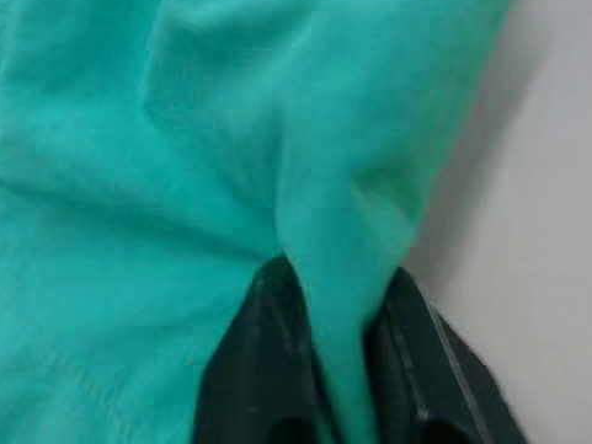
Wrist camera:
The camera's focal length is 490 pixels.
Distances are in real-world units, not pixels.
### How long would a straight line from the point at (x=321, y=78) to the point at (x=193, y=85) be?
About 1.1 inches.

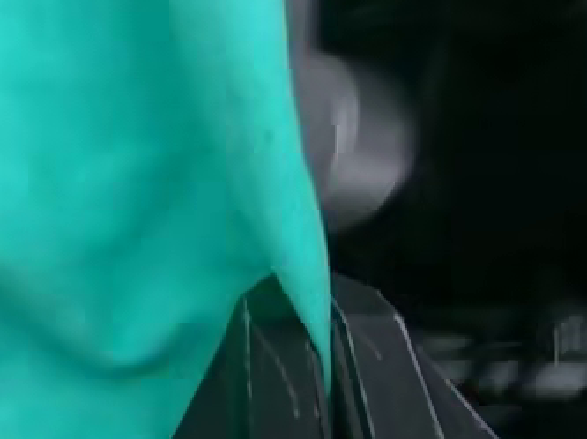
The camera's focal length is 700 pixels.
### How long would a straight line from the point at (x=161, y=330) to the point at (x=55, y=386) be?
About 0.7 inches.

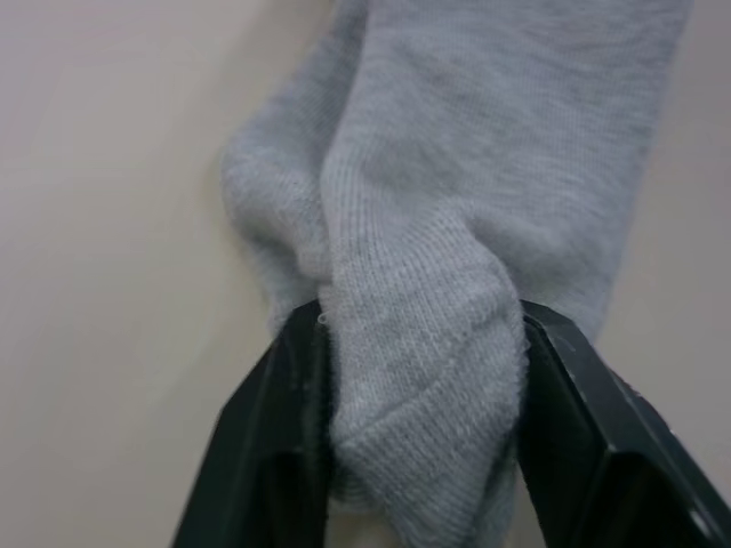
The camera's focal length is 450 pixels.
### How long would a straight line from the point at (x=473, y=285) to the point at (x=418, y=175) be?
About 1.3 inches.

